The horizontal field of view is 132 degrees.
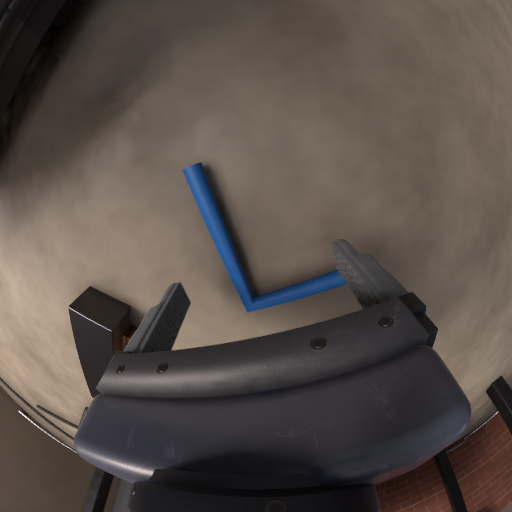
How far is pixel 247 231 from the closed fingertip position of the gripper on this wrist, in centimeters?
4.4

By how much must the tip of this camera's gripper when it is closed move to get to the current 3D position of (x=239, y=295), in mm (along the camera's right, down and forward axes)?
(-15, 21, 37)

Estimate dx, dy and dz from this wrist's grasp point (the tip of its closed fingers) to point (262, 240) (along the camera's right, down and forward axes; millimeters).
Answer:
(5, -26, 30)

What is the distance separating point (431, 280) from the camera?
0.202 m

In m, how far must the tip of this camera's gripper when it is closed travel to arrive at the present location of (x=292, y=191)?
0.071

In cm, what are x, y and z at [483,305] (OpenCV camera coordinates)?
(37.6, 8.2, 22.4)

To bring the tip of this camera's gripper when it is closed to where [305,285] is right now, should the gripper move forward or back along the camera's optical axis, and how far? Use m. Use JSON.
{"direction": "forward", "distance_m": 0.034}

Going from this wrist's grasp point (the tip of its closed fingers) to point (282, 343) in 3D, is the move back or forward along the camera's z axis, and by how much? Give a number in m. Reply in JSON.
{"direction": "back", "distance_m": 0.094}

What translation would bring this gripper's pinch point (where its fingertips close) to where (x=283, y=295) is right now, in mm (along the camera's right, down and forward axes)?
(24, 21, 36)

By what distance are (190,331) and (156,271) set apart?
7.8 cm

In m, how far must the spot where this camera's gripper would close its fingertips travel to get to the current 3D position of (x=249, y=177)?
0.075

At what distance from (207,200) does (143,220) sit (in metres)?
0.068

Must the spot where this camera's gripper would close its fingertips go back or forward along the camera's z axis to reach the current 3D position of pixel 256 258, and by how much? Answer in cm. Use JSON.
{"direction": "forward", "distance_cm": 3.7}

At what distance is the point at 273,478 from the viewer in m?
0.025

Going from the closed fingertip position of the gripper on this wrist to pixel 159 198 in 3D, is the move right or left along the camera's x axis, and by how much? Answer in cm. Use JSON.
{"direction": "left", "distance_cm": 8.1}

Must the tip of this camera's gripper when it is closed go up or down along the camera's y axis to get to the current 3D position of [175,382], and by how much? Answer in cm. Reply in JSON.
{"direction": "down", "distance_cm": 2.5}

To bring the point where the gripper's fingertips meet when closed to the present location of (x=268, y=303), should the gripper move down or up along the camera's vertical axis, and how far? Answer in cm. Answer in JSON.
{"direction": "down", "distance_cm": 2.9}

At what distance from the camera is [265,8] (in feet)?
0.335

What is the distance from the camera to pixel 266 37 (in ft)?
0.381

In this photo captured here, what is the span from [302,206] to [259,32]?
6.10 inches
